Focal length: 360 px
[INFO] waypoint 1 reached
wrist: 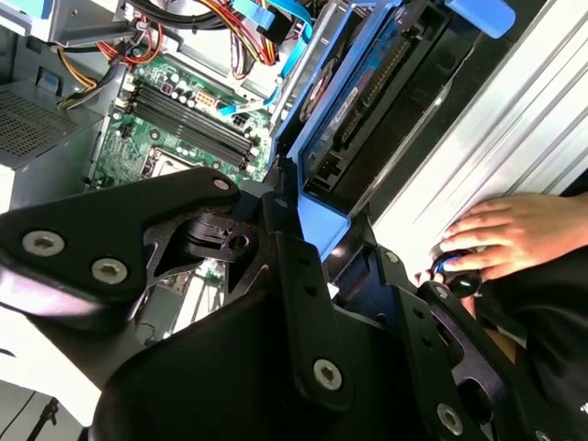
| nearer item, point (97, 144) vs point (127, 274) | point (127, 274) |
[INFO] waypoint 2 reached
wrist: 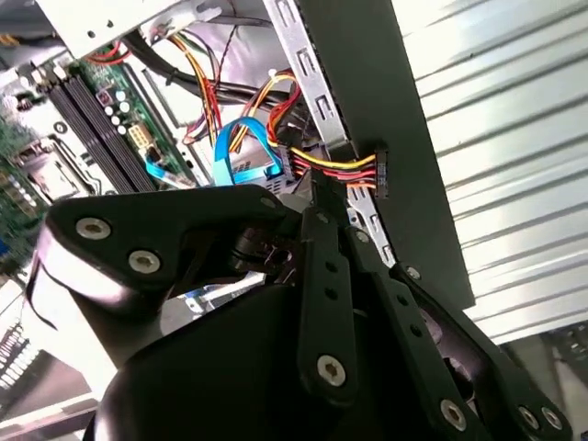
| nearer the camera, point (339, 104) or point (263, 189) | point (263, 189) |
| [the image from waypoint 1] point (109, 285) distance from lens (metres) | 0.06 |
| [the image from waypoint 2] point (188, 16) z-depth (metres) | 0.26 |
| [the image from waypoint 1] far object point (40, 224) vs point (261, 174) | point (261, 174) |
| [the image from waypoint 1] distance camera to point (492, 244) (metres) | 0.44 |
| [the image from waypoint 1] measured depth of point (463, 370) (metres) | 0.10 |
